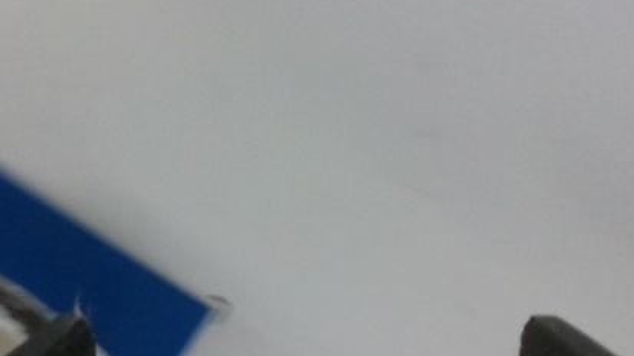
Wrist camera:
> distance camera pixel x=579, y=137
Somewhere near 36.6 centimetres.
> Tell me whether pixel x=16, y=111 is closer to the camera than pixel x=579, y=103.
Yep
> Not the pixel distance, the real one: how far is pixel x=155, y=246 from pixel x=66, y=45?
About 10.5 centimetres apart.
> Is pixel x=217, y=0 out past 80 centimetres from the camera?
Nope
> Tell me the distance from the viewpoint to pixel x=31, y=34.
It's roughly 31.7 centimetres from the lens.
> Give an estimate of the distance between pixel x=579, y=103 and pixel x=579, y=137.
Roughly 1.8 centimetres in a straight line.
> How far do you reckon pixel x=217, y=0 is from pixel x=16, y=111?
It comes to 11.0 centimetres.
